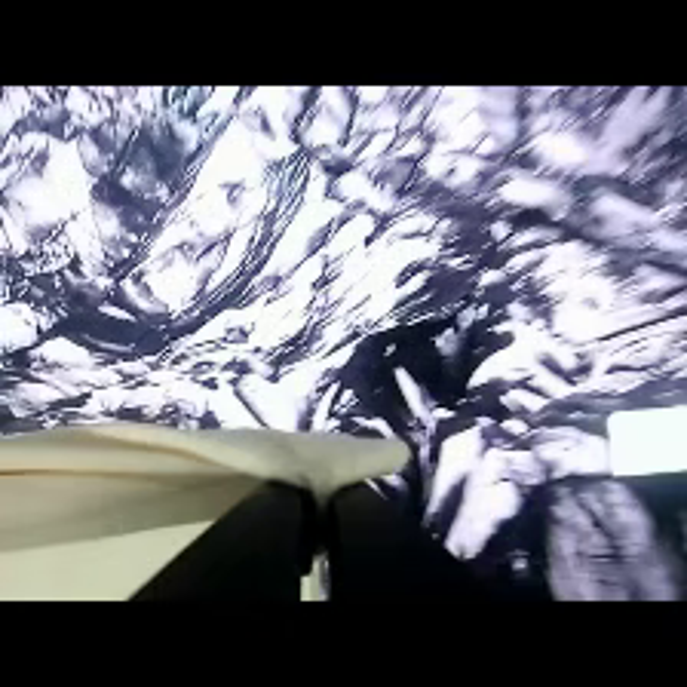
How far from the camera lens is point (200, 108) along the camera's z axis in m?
0.374

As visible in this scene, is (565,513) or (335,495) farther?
(565,513)

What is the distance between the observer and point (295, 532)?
12.6cm

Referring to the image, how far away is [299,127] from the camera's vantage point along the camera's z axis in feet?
1.226

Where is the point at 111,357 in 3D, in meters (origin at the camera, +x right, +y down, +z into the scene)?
(-0.099, -0.013, 0.369)

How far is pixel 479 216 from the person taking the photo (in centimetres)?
37.2

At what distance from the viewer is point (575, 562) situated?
14.36 inches

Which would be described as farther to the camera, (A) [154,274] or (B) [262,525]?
(A) [154,274]

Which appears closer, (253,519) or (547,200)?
(253,519)

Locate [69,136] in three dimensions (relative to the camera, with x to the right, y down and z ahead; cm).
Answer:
(-12.2, -13.0, 37.3)

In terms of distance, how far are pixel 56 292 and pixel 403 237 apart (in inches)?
7.28

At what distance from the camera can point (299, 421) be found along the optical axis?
14.49 inches

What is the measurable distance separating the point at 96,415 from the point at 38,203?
11.6 centimetres

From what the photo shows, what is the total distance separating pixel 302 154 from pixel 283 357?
0.108 m

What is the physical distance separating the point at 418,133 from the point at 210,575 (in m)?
0.322

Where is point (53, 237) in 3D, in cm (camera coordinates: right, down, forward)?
(-13.0, -7.6, 37.1)

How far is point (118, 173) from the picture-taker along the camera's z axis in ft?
1.221

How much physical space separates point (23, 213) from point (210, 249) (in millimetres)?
101

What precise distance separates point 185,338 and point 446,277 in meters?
0.141

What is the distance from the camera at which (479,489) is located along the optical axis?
0.367 meters

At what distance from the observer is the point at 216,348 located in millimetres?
370
